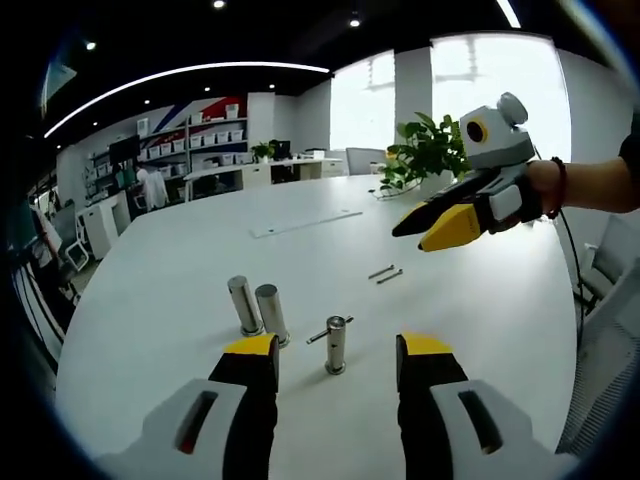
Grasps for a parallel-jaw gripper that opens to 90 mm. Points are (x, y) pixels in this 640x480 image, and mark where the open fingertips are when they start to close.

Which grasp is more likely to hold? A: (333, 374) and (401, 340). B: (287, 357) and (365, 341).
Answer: B

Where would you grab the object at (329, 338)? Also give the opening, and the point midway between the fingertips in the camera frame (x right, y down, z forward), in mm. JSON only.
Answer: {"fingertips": [[295, 362], [359, 338]], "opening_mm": 55, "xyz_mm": [-3, 83, 148]}

